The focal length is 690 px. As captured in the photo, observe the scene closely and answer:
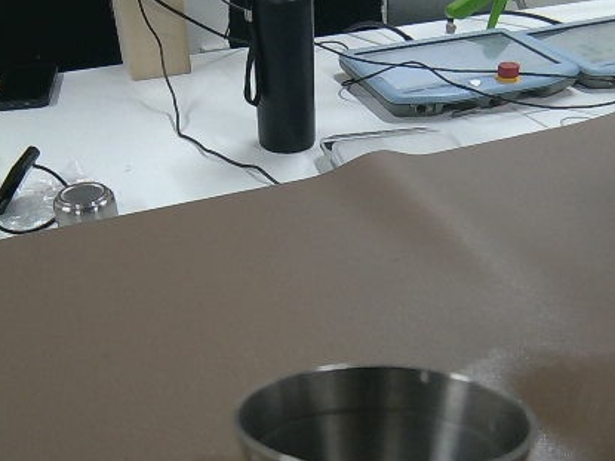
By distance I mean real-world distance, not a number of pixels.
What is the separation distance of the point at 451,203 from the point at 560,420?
0.218 meters

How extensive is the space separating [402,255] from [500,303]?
7.6 cm

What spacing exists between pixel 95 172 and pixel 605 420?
25.30 inches

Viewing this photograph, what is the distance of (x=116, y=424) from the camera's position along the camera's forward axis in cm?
33.9

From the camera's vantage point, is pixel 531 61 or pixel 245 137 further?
pixel 531 61

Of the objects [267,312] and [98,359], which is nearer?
[98,359]

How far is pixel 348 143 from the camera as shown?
0.790 m

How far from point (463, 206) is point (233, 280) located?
18.8cm

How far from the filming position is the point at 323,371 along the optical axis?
20.6 centimetres

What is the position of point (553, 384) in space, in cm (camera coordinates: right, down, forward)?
(13.0, 8.1, 35.8)

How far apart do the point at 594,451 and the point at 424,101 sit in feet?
2.181

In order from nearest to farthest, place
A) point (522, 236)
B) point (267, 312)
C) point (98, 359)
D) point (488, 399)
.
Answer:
point (488, 399), point (98, 359), point (267, 312), point (522, 236)

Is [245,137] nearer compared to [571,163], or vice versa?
[571,163]

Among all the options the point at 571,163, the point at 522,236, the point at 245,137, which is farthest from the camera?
the point at 245,137

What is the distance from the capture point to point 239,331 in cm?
39.9

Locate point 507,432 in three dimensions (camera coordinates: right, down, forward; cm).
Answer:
(5.7, 5.7, 19.1)

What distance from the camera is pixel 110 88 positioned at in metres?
1.051

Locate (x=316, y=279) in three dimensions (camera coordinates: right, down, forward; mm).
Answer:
(6, 32, 443)

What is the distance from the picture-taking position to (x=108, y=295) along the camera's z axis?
0.431 meters

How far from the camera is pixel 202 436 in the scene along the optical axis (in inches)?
13.04

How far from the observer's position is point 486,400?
0.654 ft

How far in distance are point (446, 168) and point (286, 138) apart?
1.018 feet

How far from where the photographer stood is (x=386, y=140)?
2.615ft
